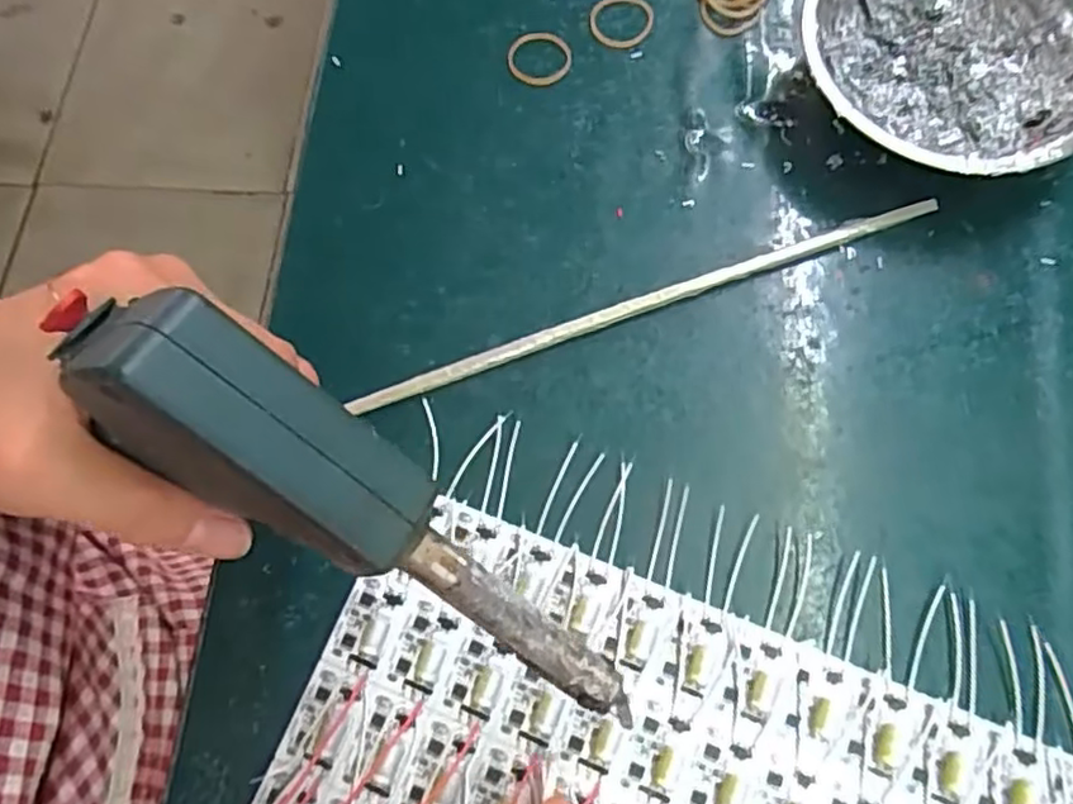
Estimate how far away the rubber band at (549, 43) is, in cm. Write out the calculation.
Edge pixels: (505, 60), (572, 60)
Physical span ≈ 3.2 cm
Span in the image = 572 - 505 = 67 px
Focal length ≈ 770 px
Distance from the camera = focal length · physical span / span in the image = 770 · 3.2 / 67 = 36.8 cm
